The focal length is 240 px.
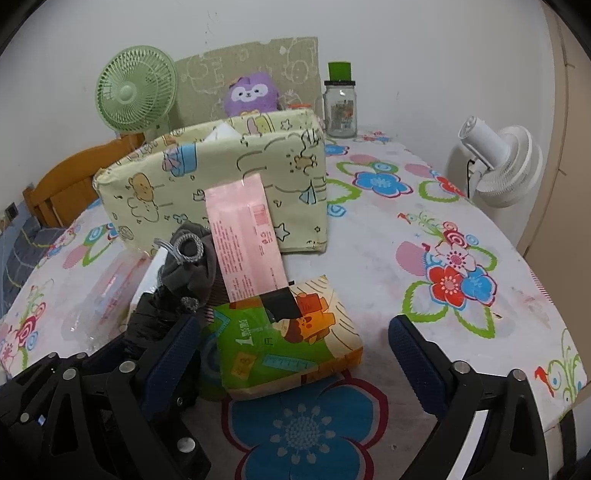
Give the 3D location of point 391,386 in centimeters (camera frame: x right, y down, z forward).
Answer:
(5.2, 7.8, 10.1)

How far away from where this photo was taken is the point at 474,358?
3.94 inches

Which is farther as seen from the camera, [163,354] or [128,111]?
[128,111]

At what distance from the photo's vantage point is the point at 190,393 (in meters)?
0.097

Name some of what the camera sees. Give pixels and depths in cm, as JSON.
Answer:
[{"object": "pink packet", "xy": [246, 241], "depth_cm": 14.2}, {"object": "cartoon-print box", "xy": [220, 180], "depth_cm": 15.2}, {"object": "flowered tabletop", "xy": [430, 234], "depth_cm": 19.8}, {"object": "whole green tissue pack", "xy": [284, 341], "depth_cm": 10.8}, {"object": "grey drawstring pouch", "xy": [189, 264], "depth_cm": 12.0}]

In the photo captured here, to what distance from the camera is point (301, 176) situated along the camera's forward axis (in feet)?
0.489

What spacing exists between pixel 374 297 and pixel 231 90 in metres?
0.582

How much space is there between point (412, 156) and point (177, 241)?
0.422 metres

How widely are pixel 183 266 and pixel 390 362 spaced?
0.128 meters

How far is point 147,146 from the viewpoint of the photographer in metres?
0.218

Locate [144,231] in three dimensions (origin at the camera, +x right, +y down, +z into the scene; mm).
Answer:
(-132, -9, 176)

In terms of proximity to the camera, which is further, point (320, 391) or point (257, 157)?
point (257, 157)

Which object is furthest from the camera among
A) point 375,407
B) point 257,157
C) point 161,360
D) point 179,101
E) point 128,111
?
point 179,101

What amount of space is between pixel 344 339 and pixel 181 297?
0.091m

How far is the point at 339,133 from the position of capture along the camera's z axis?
494 millimetres

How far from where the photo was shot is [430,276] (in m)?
0.159

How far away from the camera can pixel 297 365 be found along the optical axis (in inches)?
3.83

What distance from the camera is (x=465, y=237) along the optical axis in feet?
0.629
